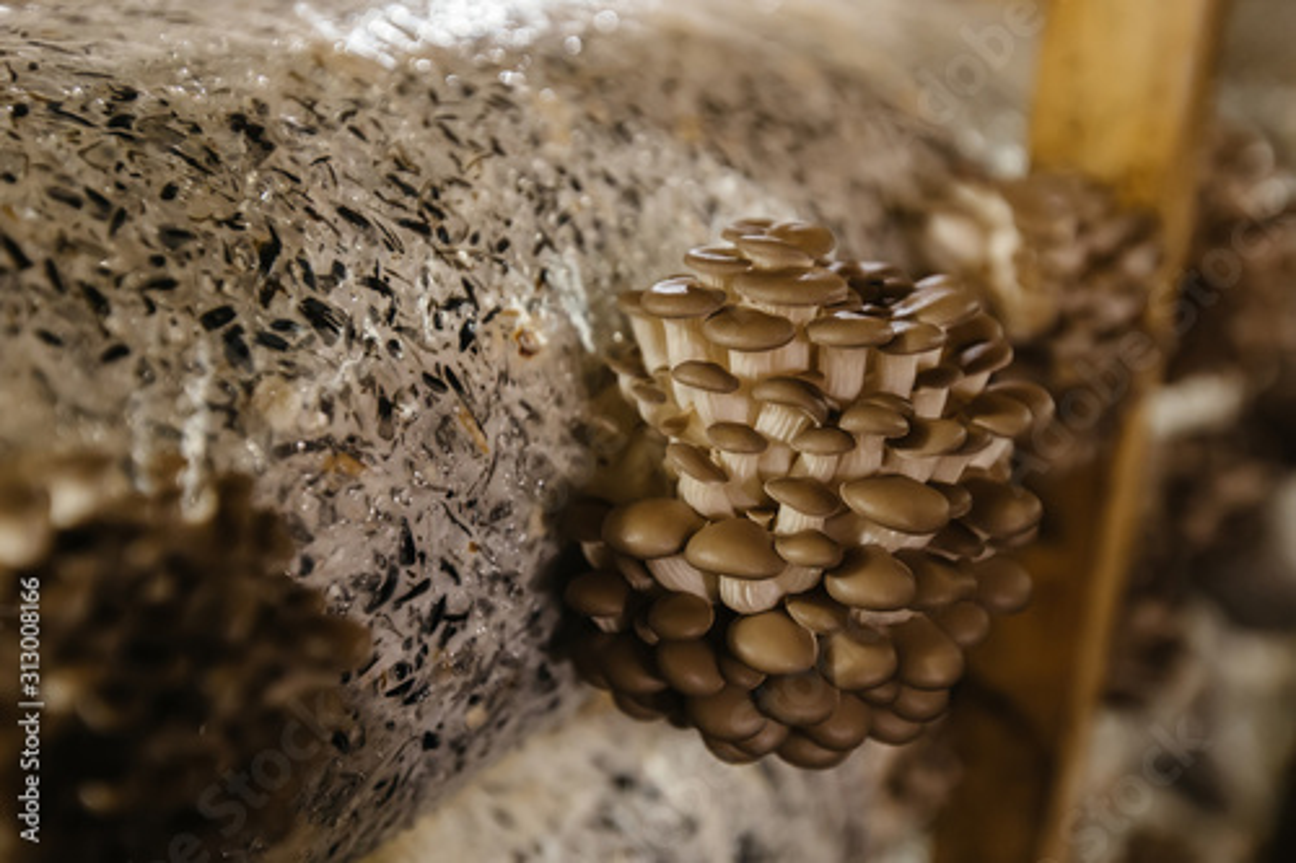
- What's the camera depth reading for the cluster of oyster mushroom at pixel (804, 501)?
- Measured from the camera, the cluster of oyster mushroom at pixel (804, 501) is 0.41 metres away.
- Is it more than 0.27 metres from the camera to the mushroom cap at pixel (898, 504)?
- yes
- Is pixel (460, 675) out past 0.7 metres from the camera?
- no
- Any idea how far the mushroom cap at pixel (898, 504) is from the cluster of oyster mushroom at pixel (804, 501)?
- The distance from the mushroom cap at pixel (898, 504) to the cluster of oyster mushroom at pixel (804, 501) is 0.03 metres.
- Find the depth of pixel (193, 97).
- The estimated depth of pixel (193, 97) from the camera is 0.43 metres.
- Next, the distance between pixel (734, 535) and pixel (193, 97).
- Pixel (734, 535) and pixel (193, 97) are 0.20 metres apart.
